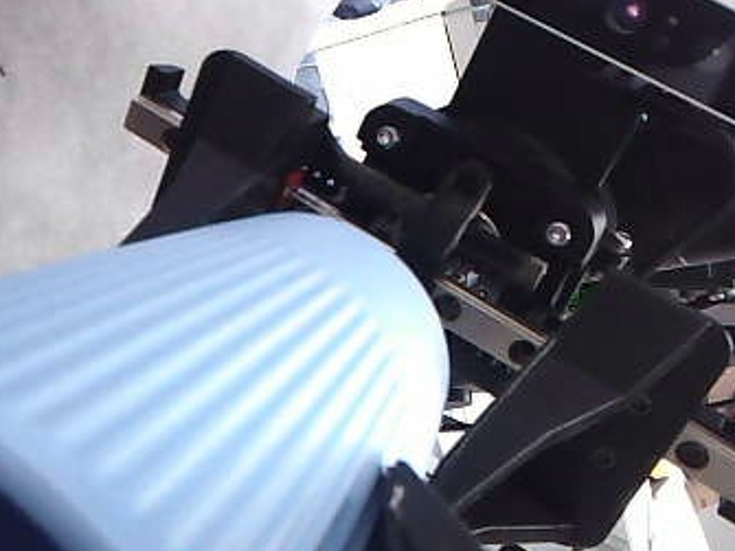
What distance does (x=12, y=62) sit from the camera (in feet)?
1.252

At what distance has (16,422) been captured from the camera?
69mm

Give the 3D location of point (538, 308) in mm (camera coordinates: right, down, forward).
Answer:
(38, 7, 226)

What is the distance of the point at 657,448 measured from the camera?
221 mm

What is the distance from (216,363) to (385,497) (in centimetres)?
3.0

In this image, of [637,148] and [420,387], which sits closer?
[420,387]

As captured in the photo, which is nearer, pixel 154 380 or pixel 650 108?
pixel 154 380

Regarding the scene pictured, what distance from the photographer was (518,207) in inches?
8.96

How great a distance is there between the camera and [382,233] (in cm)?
22.0

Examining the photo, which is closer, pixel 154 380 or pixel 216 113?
pixel 154 380

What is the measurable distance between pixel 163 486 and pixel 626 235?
0.183m

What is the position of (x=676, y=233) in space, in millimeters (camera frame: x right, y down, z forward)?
(72, -10, 237)

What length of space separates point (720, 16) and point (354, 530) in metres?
0.136

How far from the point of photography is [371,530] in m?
0.106

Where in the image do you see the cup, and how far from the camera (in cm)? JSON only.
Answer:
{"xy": [148, 387], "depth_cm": 8.4}

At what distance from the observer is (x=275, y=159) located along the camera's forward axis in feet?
0.668

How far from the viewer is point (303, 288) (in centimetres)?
12.2

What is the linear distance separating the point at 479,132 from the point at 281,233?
102 millimetres
